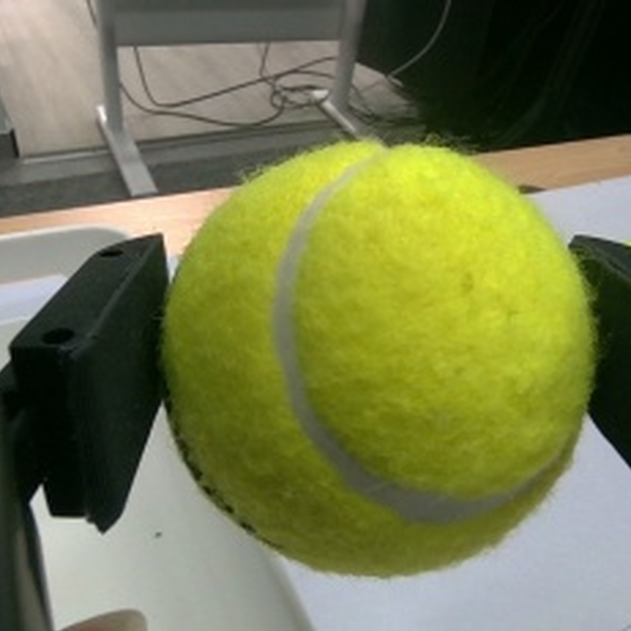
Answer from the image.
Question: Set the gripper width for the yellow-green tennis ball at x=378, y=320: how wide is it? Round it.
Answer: 5 cm

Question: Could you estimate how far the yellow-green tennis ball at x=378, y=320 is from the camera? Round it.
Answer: 6 cm

